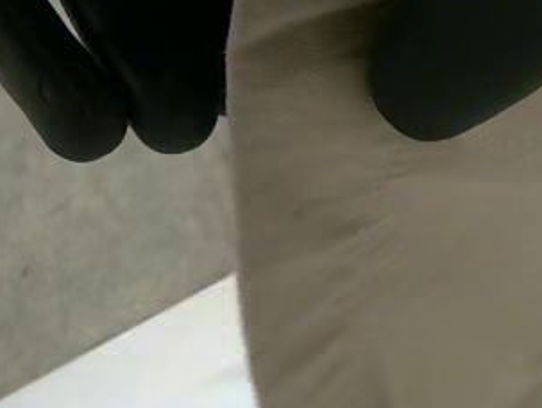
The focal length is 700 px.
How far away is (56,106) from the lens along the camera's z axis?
0.12 metres

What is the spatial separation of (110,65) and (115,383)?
1.727ft

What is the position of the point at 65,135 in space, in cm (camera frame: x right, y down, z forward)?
(-3.6, -1.2, 12.2)

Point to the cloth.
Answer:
(430, 297)

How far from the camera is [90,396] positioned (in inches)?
23.83

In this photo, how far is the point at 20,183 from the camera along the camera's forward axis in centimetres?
63.7

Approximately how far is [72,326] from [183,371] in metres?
0.16

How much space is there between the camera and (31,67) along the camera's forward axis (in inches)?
4.64

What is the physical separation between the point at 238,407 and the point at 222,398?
2.2 centimetres

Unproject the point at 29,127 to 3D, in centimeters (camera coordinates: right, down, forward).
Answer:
(-21.9, -6.9, 62.8)

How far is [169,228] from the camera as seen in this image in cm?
69.9

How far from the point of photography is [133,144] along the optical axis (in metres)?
0.67

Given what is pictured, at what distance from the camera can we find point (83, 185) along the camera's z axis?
2.159 feet

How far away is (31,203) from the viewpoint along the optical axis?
2.117ft
